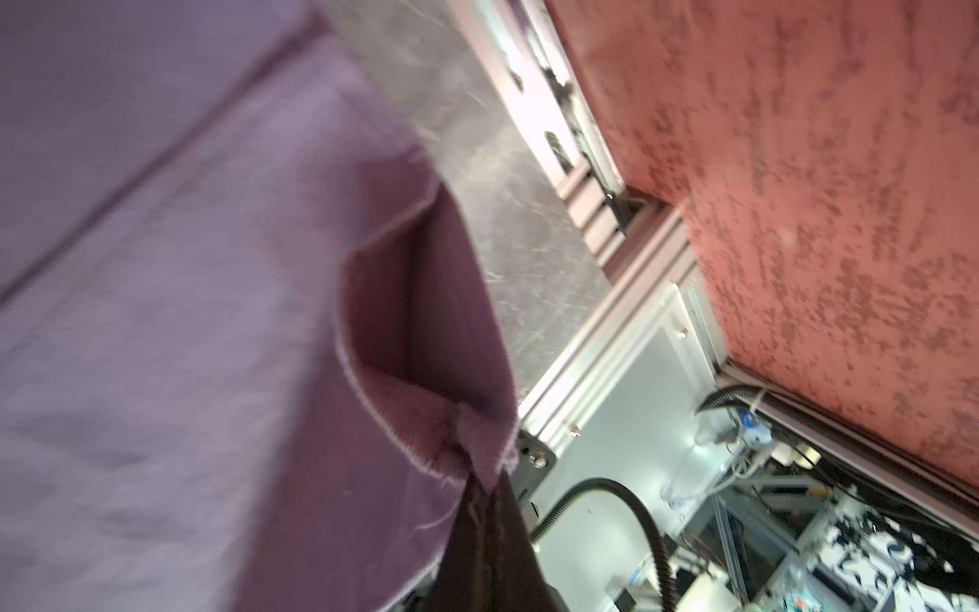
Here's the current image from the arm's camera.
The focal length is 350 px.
<question>Distance between end-effector fingertips and the cloth seen at (260, 398)?
(A) 25.3 inches
(B) 2.5 inches
(C) 11.7 inches
(D) 5.4 inches</question>
<answer>D</answer>
